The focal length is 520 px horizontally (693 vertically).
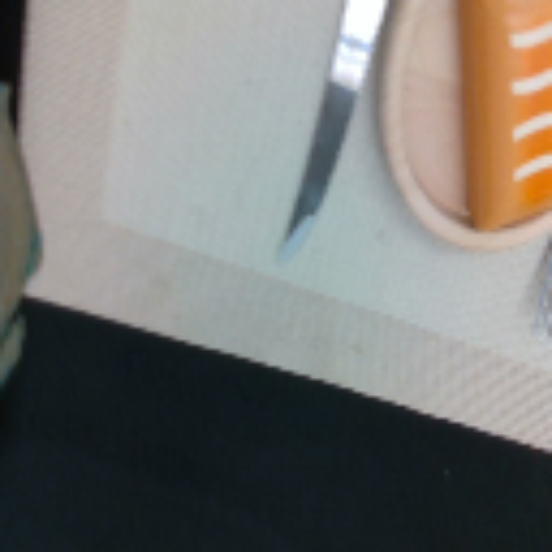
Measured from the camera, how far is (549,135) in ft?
0.792
